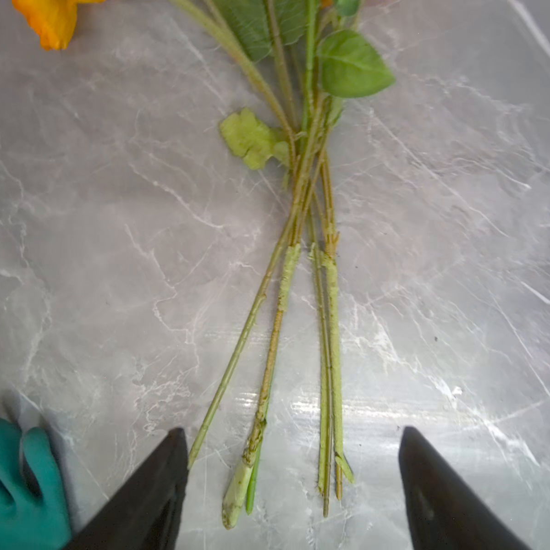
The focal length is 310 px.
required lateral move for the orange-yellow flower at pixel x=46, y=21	Left
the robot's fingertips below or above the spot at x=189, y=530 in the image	Above
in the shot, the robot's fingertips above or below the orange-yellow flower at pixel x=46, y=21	Below
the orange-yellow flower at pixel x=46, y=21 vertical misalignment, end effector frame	5.2 inches up
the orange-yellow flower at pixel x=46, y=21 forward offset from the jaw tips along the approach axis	7.1 inches
